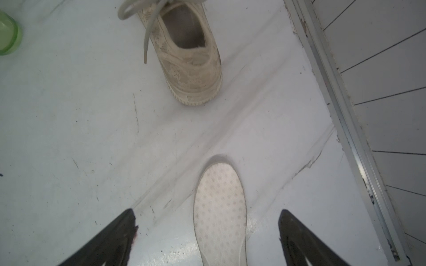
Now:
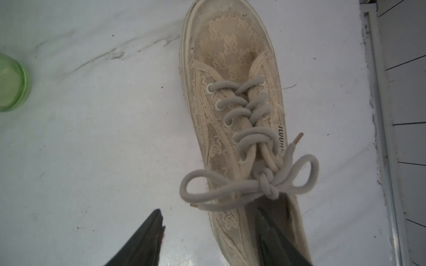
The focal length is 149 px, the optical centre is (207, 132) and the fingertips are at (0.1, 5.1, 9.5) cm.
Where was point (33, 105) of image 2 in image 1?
[26, 45]
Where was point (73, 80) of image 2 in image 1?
[51, 20]
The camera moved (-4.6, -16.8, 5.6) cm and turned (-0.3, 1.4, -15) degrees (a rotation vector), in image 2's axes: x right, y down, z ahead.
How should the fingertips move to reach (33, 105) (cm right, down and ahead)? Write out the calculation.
In image 1: (26, 45)
Lens distortion: small
Corrected for the turn = (26, 45) rotated by (0.3, -1.4, 15) degrees = (46, -4)
Disparity in y = -4 - 105 = -109 px
Pixels from centre = -4 - 132 = -136 px
Depth = (focal length · move down - pixels from centre · move ahead) / disparity = (149 · (-16.8) - (-136) · 5.6) / (-109) = (-2503.2 - (-761.6)) / (-109) = -1741.6 / (-109) = 16.0 cm
Right of the camera = (x - centre x) · depth / focal length = (33 - 207) · 16.0 / 149 = -18.7 cm
Down from the camera = (y - centre y) · depth / focal length = (105 - 132) · 16.0 / 149 = -2.9 cm
From the fingertips = (right, down, depth) - fingertips = (-18.7, -2.9, 16.0) - (0.1, 5.1, 9.5) = (-18.8, -8.0, 6.5) cm
Between the fingers? no
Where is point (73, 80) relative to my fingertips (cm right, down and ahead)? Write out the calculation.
In image 1: (51, 20)
Lens distortion: small
Corrected for the turn = (51, 20) rotated by (0.3, -1.4, 15) degrees = (78, -22)
Disparity in y = -22 - 80 = -102 px
Pixels from centre = -22 - 132 = -154 px
Depth = (focal length · move down - pixels from centre · move ahead) / disparity = (149 · (-16.8) - (-154) · 5.6) / (-102) = (-2503.2 - (-862.4)) / (-102) = -1640.8 / (-102) = 16.1 cm
Right of the camera ≈ -14.5 cm
Down from the camera ≈ -5.3 cm
From the fingertips = (right, down, depth) - fingertips = (-14.5, -5.3, 16.1) - (0.1, 5.1, 9.5) = (-14.6, -10.4, 6.6) cm
Between the fingers? no
